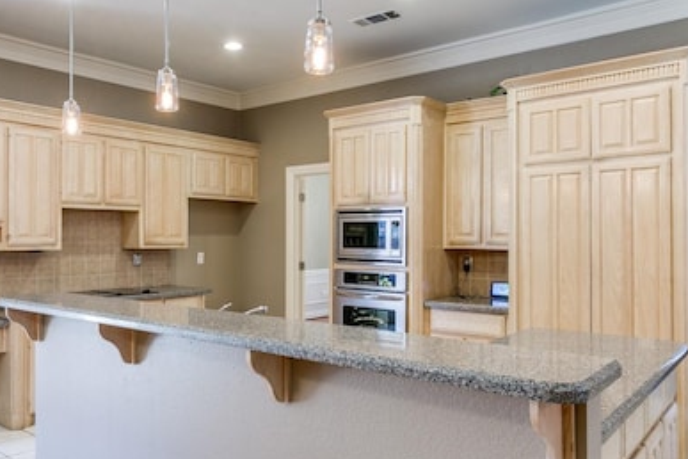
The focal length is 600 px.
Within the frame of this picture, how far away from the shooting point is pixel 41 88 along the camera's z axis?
482 cm

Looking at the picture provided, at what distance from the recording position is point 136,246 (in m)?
5.27

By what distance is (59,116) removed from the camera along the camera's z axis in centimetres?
457

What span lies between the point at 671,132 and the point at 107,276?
4.43m

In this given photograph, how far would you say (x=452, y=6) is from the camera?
4.23 meters

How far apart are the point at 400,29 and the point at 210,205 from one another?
2.73 m

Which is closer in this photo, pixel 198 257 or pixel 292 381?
pixel 292 381

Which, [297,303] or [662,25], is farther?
[297,303]

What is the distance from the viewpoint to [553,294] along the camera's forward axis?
3961mm

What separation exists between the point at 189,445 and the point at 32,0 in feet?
10.5

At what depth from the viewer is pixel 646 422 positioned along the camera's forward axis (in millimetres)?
2143

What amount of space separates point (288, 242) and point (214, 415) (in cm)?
395

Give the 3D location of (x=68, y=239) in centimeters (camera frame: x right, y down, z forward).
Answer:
(-238, 8, 496)

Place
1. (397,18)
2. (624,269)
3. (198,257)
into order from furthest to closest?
(198,257) → (397,18) → (624,269)

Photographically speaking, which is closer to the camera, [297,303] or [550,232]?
[550,232]

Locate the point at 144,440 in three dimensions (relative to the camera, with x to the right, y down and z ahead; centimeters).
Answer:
(-86, 91, 249)

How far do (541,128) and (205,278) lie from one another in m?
3.65

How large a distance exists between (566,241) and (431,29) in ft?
6.28

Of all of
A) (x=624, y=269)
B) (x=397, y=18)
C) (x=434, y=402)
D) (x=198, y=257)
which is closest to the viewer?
(x=434, y=402)

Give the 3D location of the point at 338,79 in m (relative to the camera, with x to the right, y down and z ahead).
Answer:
(-0.06, -1.42, 5.75)

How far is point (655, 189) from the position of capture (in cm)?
363

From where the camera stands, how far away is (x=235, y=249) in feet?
21.4

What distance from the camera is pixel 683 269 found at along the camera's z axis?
3531mm
